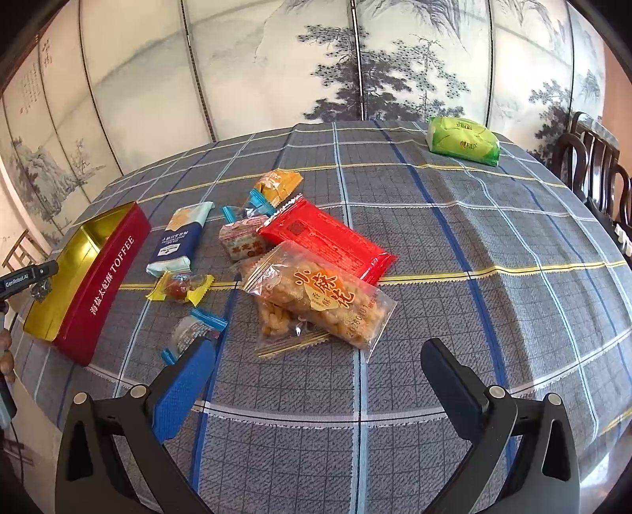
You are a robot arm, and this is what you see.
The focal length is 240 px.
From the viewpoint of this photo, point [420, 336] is 15.9cm away.
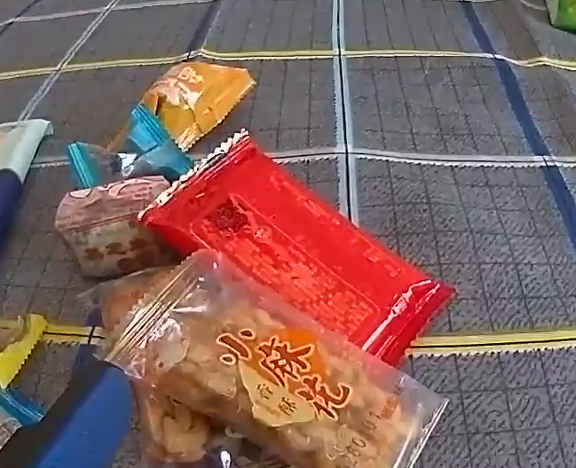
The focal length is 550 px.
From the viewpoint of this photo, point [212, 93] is 28.0cm away.
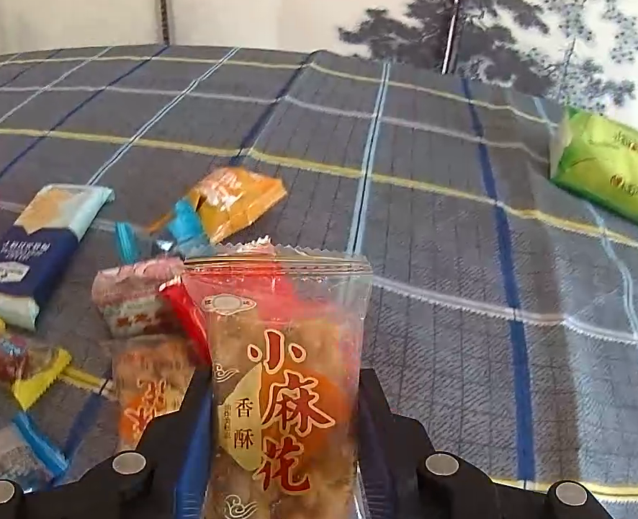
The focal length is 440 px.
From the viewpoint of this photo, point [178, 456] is 7.9cm away.
